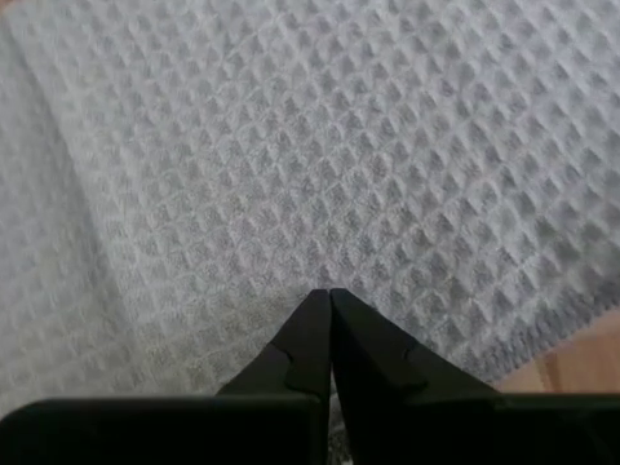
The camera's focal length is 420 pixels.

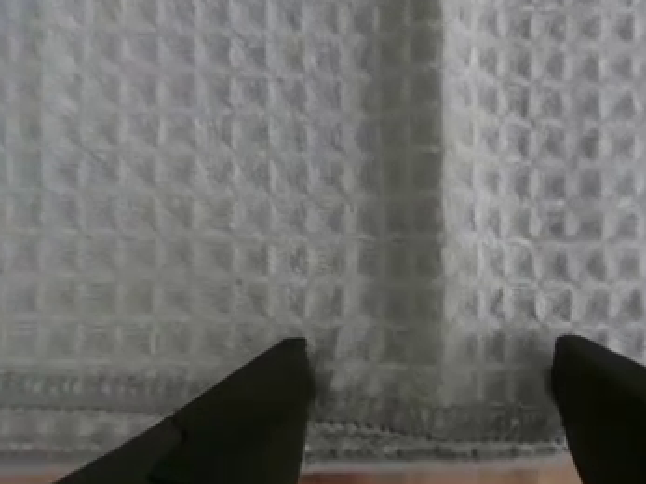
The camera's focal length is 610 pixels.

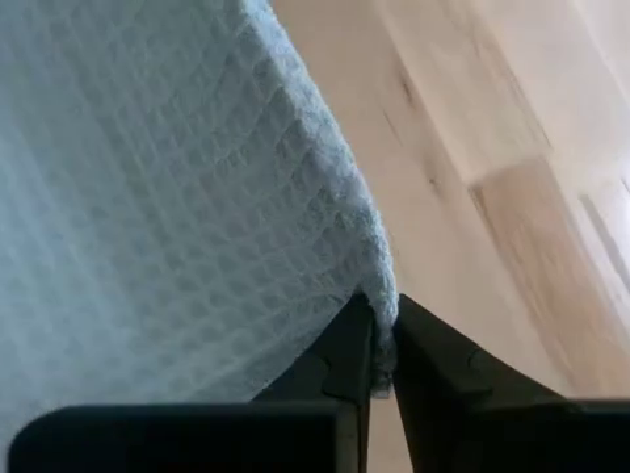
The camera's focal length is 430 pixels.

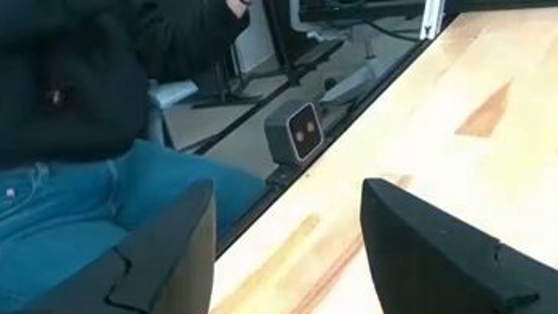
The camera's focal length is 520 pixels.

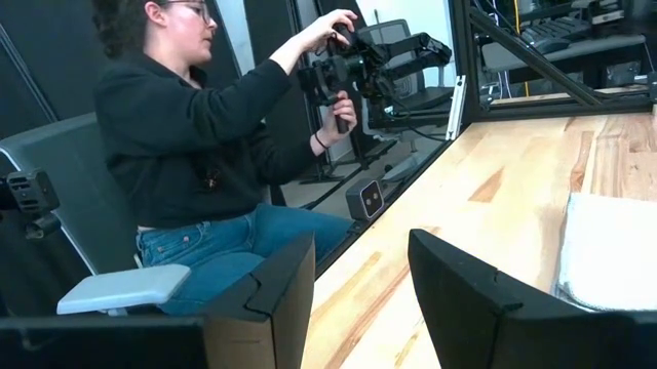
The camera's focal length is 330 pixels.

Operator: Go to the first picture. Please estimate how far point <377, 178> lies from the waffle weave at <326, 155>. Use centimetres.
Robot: approximately 1.5 centimetres
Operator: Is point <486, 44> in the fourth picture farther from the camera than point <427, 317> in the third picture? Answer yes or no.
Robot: yes
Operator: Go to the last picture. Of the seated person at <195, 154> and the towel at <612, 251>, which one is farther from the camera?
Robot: the seated person
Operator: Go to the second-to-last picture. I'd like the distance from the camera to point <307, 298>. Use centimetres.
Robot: approximately 35.7 centimetres
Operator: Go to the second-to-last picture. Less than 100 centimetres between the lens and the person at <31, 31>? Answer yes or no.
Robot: yes
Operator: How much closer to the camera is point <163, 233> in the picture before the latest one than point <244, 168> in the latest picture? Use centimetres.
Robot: 77.2 centimetres
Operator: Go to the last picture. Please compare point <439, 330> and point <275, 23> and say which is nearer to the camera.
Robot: point <439, 330>
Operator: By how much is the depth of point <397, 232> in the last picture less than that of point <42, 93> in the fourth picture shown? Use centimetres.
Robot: 26.8 centimetres
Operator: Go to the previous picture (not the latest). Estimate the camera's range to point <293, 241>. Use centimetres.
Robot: approximately 40.9 centimetres
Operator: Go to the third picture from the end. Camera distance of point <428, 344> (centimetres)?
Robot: approximately 7.5 centimetres
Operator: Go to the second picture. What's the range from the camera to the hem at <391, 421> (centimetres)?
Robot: approximately 10.5 centimetres
